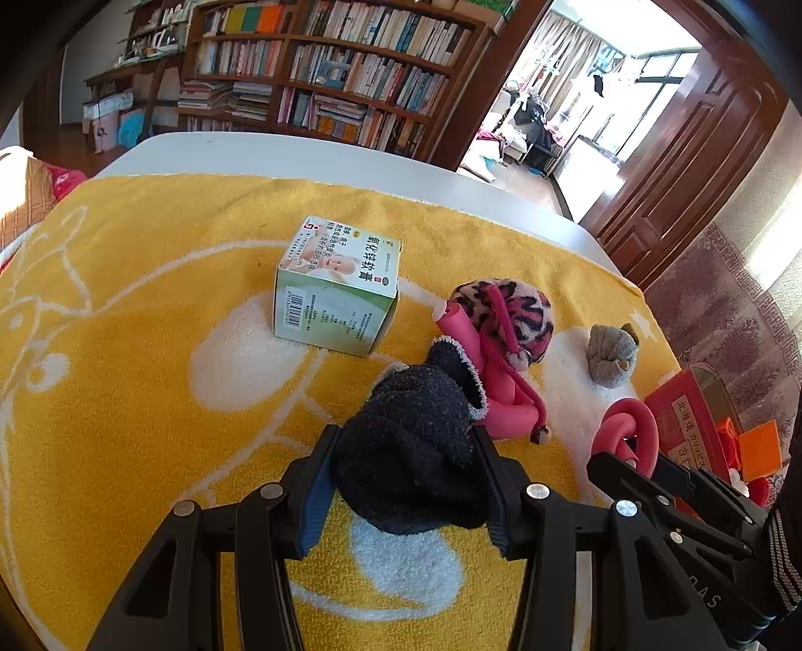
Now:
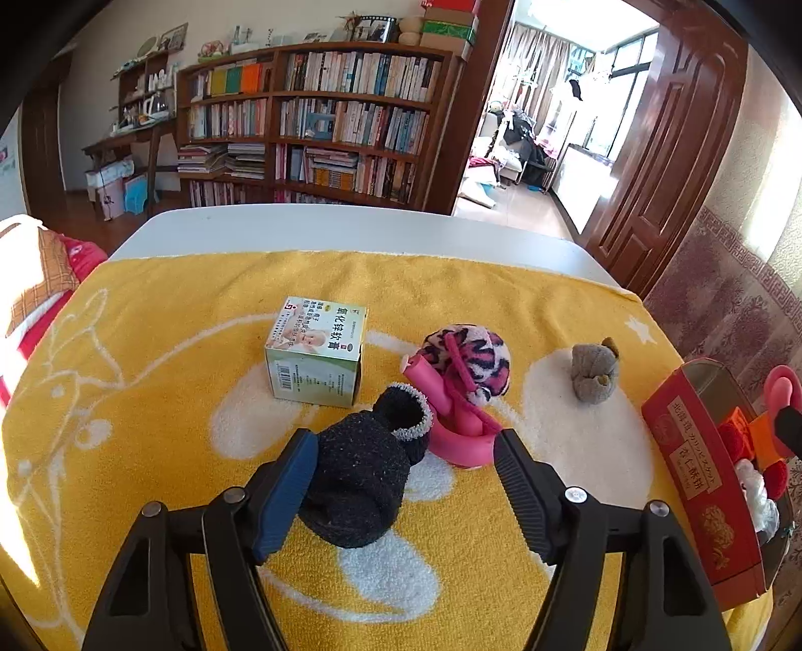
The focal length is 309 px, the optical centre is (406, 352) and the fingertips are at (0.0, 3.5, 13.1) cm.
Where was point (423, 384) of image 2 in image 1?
[460, 338]
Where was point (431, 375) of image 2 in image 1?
[468, 329]
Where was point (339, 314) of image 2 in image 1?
[370, 242]
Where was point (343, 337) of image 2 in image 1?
[376, 269]
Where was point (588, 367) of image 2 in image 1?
[607, 349]
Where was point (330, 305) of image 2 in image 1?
[358, 231]
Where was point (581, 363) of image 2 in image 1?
[600, 344]
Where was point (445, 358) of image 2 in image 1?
[481, 313]
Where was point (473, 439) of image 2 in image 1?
[505, 407]
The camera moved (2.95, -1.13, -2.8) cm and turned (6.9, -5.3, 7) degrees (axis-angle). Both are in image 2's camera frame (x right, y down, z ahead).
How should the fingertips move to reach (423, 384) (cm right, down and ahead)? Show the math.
In image 1: (460, 338)
Lens distortion: small
Without the rotation = (460, 338) rotated by (-6.9, 5.3, -7) degrees = (490, 367)
Disparity in x = 490 − 423 = 67 px
Pixels from centre = 490 − 406 = 84 px
Depth = (focal length × move right − pixels from centre × move ahead) / disparity = (309 × 2.95 − 84 × (-2.8)) / 67 = (911.55 − (-235.2)) / 67 = 1146.75 / 67 = 17.1 cm
Right of the camera = (x − centre x) × depth / focal length = (423 − 406) × 17.1 / 309 = 0.9 cm
Down from the camera = (y − centre y) × depth / focal length = (384 − 352) × 17.1 / 309 = 1.8 cm
Offset = (right, down, depth) − fingertips = (0.9, 1.8, 17.1) − (0.0, 3.5, 13.1) = (0.9, -1.7, 4.0) cm
Is that point where the fingertips would close? no
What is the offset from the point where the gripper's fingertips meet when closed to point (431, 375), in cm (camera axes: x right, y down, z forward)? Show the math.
In image 1: (468, 329)
Lens distortion: small
Without the rotation = (468, 329) rotated by (-6.9, 5.3, -7) degrees = (497, 357)
Disparity in x = 497 − 431 = 66 px
Pixels from centre = 497 − 406 = 91 px
Depth = (focal length × move right − pixels from centre × move ahead) / disparity = (309 × 2.95 − 91 × (-2.8)) / 66 = (911.55 − (-254.8)) / 66 = 1166.35 / 66 = 17.7 cm
Right of the camera = (x − centre x) × depth / focal length = (431 − 406) × 17.7 / 309 = 1.4 cm
Down from the camera = (y − centre y) × depth / focal length = (375 − 352) × 17.7 / 309 = 1.3 cm
Offset = (right, down, depth) − fingertips = (1.4, 1.3, 17.7) − (0.0, 3.5, 13.1) = (1.4, -2.2, 4.6) cm
Is that point where the fingertips would close? no
